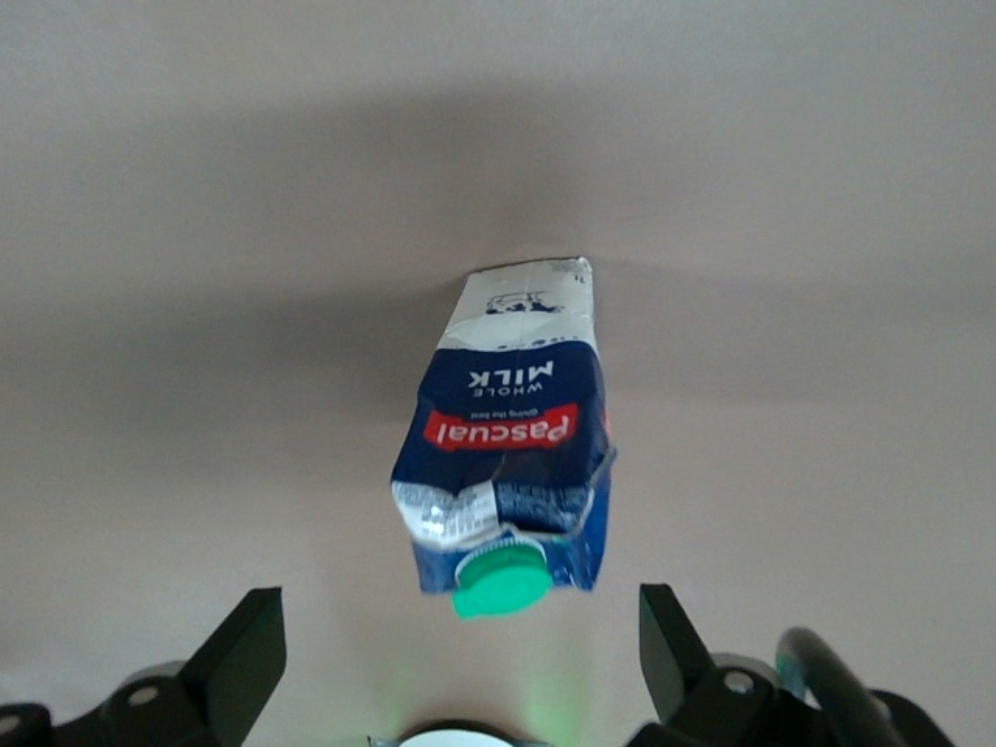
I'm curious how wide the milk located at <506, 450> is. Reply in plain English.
I'd say 0.074 metres.

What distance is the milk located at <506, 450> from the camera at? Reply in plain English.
Somewhere near 0.207 metres.

